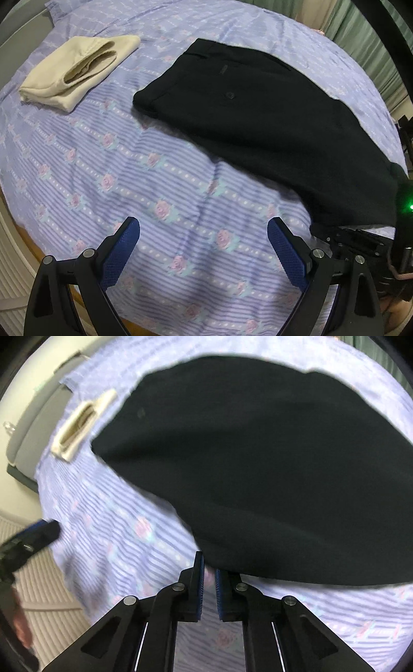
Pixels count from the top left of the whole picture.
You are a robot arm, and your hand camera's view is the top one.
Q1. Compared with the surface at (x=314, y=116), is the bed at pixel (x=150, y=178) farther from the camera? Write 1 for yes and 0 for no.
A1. 0

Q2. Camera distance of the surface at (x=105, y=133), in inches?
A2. about 8.5 in

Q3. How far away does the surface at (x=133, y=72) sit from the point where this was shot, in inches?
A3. about 10.6 in

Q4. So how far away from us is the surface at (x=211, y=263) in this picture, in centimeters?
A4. about 16.6 cm

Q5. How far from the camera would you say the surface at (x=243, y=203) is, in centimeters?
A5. about 19.3 cm

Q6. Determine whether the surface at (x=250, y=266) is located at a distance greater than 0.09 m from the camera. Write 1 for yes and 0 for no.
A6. 1

